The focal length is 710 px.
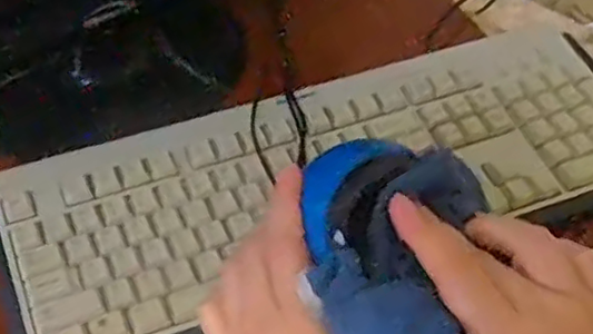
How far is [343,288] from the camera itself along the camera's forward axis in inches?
13.10

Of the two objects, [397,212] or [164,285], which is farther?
[164,285]

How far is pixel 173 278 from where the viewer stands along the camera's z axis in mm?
416

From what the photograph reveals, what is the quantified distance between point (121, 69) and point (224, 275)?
20.4cm

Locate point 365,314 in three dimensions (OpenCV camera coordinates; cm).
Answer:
(3.1, 6.8, 32.4)

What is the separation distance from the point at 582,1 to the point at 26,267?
0.728m

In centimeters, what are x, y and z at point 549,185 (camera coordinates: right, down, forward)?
(16.9, 1.3, 49.7)

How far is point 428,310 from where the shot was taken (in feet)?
1.031

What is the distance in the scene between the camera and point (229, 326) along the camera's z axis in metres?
0.371

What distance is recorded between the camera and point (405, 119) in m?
0.503

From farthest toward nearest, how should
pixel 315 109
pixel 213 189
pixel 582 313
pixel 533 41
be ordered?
1. pixel 533 41
2. pixel 315 109
3. pixel 213 189
4. pixel 582 313

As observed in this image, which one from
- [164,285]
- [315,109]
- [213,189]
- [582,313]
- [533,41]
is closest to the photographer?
[582,313]

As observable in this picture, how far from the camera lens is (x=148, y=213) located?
0.442m

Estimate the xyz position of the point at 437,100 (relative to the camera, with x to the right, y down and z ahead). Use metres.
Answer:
(0.100, -0.046, 0.522)

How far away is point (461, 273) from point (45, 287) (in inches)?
9.51

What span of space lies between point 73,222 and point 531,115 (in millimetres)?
330

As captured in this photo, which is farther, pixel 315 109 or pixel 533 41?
pixel 533 41

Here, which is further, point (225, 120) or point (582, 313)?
point (225, 120)

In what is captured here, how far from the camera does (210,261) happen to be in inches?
16.82

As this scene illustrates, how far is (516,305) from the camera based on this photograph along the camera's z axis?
309 mm

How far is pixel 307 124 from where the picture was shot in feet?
1.650

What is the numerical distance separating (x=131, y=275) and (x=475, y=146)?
253 mm

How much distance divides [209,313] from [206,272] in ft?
0.142
